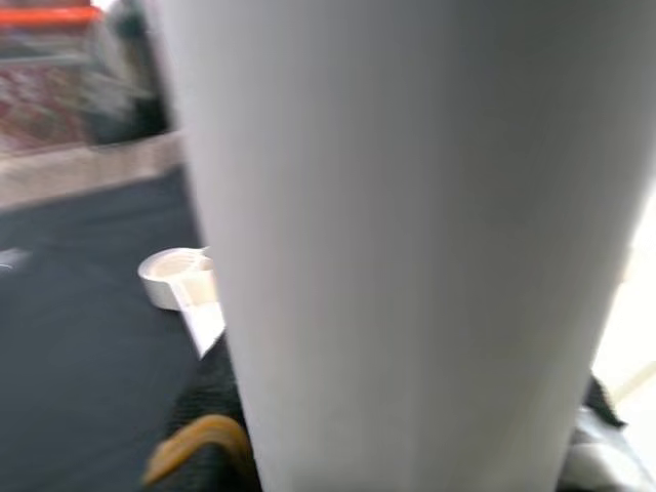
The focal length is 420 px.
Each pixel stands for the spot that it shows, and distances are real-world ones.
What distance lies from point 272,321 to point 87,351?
1.098 feet

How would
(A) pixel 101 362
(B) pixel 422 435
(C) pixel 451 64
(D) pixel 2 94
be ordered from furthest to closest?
(D) pixel 2 94 → (A) pixel 101 362 → (B) pixel 422 435 → (C) pixel 451 64

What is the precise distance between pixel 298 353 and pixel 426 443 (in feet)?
0.082

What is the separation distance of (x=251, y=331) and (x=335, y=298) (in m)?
0.015

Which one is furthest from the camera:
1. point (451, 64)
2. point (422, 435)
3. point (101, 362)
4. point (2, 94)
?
point (2, 94)

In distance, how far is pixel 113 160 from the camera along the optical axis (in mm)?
950

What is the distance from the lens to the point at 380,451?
0.064 meters

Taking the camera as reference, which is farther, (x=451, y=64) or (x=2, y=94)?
(x=2, y=94)

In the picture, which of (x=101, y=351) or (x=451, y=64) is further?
(x=101, y=351)

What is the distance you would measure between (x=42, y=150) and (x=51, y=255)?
1.959ft

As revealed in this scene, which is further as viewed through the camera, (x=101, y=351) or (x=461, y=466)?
(x=101, y=351)

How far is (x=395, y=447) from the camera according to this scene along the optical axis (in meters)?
0.063

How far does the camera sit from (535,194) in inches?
1.76

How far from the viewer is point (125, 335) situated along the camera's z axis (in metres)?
0.338

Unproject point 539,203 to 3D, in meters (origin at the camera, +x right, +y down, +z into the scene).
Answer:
(0.023, -0.004, 0.045)

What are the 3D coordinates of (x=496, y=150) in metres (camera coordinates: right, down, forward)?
(0.017, -0.010, 0.043)

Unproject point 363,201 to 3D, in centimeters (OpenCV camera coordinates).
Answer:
(0.4, -0.5, 4.6)

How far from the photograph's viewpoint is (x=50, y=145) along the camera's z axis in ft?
3.036

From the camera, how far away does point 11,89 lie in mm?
857

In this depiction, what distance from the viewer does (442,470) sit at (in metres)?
0.066

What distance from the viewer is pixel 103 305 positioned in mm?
378

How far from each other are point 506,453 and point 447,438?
0.037ft
